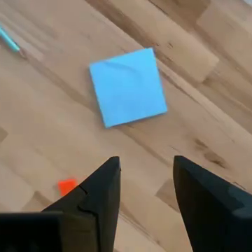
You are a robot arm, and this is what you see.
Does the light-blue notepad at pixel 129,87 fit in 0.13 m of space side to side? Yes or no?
yes
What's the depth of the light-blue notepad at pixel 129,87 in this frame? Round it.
10 in
